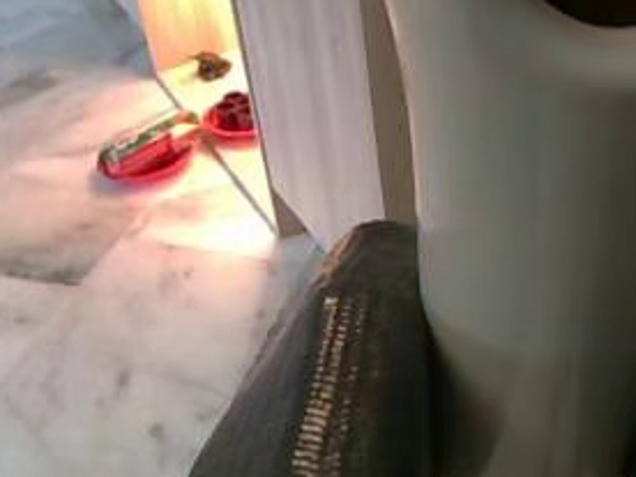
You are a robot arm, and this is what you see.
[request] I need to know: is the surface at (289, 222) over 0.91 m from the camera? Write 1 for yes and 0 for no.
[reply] 1
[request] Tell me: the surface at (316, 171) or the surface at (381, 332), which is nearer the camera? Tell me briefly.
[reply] The surface at (381, 332) sits closer.
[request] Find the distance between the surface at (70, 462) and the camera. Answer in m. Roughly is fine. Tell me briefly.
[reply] Close to 1.14 m.
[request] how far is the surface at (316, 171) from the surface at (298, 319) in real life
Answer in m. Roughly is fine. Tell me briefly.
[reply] 1.06 m
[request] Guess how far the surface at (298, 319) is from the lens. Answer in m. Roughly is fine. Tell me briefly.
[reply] That's 0.08 m.
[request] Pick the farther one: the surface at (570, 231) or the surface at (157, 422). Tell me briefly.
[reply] Probably the surface at (157, 422).
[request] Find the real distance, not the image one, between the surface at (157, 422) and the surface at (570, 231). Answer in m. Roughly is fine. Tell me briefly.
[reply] Around 1.14 m, point to point.
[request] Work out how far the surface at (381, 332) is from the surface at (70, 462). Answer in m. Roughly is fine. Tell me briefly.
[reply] About 1.13 m, straight-line.
